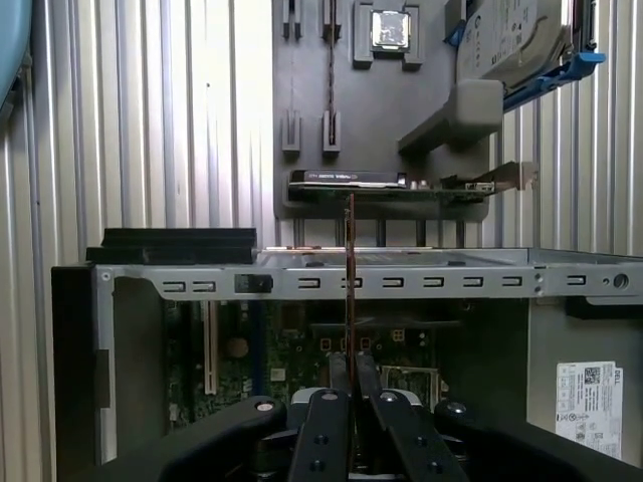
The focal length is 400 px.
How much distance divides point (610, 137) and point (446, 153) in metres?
0.175

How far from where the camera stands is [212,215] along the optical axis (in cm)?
36.6

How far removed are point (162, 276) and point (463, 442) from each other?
0.156 m

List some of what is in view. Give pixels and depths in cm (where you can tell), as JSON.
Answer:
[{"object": "hard drive", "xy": [507, 41], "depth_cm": 28.6}, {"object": "ram", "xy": [349, 261]}]

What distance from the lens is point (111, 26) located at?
0.354 m

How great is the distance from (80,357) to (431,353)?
0.951 feet

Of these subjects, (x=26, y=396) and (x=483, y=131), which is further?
(x=26, y=396)

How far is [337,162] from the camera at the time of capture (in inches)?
14.42

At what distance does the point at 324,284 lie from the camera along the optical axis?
0.677 feet

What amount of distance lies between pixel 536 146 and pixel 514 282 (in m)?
0.238

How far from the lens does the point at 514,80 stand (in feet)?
0.914

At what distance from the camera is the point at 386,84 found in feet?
1.207

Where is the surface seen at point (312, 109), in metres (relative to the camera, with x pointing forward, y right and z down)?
(0.364, -0.008, -0.124)

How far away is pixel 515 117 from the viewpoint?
387 millimetres

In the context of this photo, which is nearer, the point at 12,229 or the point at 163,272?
the point at 163,272

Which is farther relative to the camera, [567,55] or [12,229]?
[12,229]

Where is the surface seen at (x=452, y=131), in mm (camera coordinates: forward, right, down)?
(259, 85, -75)

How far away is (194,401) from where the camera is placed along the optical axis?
36.1cm
